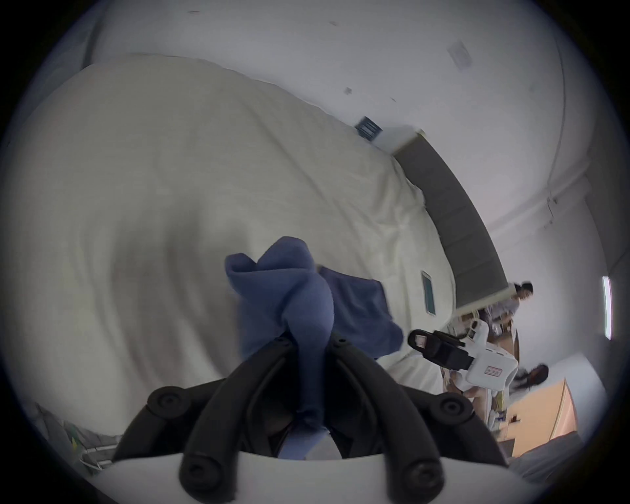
Query: What's the camera's distance to pixel 168,310? A rough figure will do.
Result: 0.16 m
Query: the depth at pixel 285,115? A rough figure will do.
Result: 0.52 m
Query: Depth estimate for pixel 284,199, please. A rough figure will do.
Result: 0.34 m
Query: Which is further off, pixel 237,340 or pixel 410,336?
Result: pixel 410,336
Query: Guess how far pixel 346,281 is from the lens. A rough figure will do.
Result: 0.35 m
